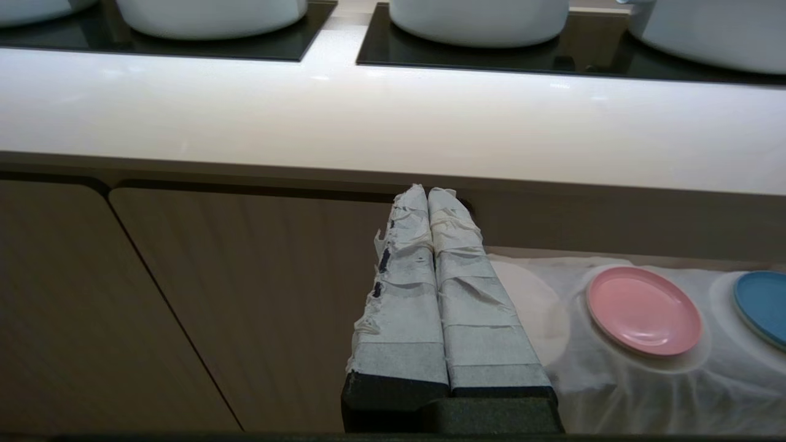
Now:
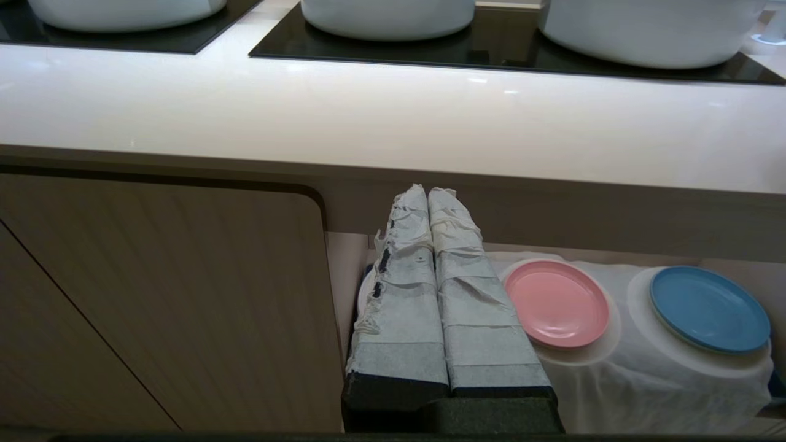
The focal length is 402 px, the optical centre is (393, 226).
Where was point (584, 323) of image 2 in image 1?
[675, 330]
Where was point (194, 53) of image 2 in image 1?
[297, 60]
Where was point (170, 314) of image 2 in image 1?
[277, 329]
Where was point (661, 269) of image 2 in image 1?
[741, 274]
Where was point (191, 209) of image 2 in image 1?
[335, 222]
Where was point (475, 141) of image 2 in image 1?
[627, 151]
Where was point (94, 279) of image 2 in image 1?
[206, 294]
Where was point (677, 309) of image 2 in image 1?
[764, 315]
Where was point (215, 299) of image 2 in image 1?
[331, 314]
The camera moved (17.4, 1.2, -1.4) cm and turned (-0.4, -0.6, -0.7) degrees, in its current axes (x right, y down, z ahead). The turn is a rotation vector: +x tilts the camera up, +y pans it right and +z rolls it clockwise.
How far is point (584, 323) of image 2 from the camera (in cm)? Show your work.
In image 1: (675, 330)
Lens distortion: small
With the camera's turn undone = (675, 330) rotated by (0.4, 0.6, 0.7) degrees = (680, 331)
Shift in x = 680 − 584 = 96 px
Pixels from centre = 680 − 393 = 287 px
Depth = (focal length × move right − pixels from centre × move ahead) / shift = (402 × 17.4 − 287 × (-1.4)) / 96 = (6994.8 − (-401.8)) / 96 = 7396.6 / 96 = 77.0 cm
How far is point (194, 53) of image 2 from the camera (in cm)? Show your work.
In image 1: (297, 60)
Lens distortion: small
With the camera's turn undone = (297, 60) rotated by (0.4, 0.6, 0.7) degrees = (303, 56)
Shift in x = 303 − 194 = 109 px
Pixels from centre = 303 − 393 = -90 px
Depth = (focal length × move right − pixels from centre × move ahead) / shift = (402 × 17.4 − (-90) × (-1.4)) / 109 = (6994.8 − 126) / 109 = 6868.8 / 109 = 63.0 cm
